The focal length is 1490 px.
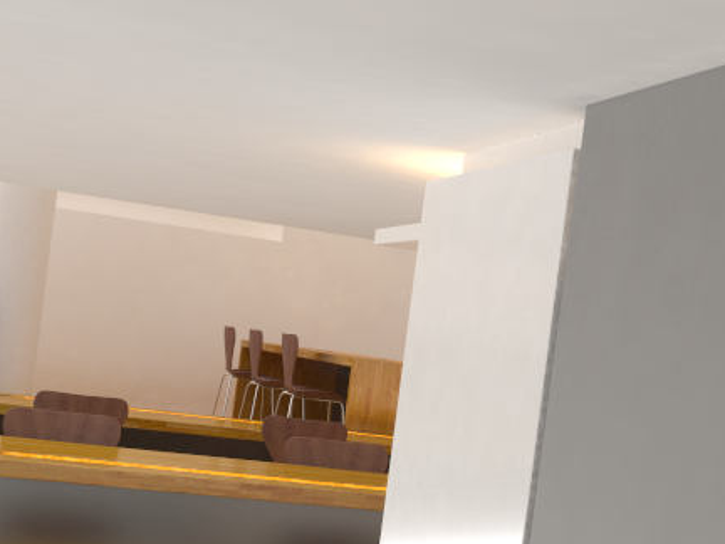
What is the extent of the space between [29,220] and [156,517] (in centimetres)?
503

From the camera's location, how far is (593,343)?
3.17ft

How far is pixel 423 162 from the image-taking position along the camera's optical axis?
1467 mm

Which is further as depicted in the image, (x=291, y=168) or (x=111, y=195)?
(x=111, y=195)

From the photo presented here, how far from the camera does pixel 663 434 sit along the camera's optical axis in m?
0.85

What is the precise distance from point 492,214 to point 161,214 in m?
10.4

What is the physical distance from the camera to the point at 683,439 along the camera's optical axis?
826 millimetres

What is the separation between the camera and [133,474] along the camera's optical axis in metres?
4.35

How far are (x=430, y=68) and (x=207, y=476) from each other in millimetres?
3616

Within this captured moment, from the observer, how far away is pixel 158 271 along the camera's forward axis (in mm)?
11197

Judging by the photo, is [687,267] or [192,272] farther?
[192,272]

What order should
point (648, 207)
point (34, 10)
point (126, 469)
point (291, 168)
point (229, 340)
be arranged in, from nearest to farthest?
point (648, 207) < point (34, 10) < point (291, 168) < point (126, 469) < point (229, 340)

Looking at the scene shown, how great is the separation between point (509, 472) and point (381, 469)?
442 cm

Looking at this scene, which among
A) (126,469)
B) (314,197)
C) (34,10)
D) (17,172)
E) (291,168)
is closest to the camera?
(34,10)

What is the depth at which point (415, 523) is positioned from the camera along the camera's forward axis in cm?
128

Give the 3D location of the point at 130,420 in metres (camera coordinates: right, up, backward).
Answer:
(-1.03, -0.67, -6.72)

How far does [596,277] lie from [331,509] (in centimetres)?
363

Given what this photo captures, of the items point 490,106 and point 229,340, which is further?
point 229,340

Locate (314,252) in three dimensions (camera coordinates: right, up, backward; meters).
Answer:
(-0.36, 0.14, -11.51)

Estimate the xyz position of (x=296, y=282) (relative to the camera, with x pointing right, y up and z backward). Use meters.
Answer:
(-0.50, -0.09, -11.47)

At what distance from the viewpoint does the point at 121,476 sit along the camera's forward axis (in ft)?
14.3

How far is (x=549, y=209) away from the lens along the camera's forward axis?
1.08 m

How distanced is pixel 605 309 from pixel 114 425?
4416 millimetres
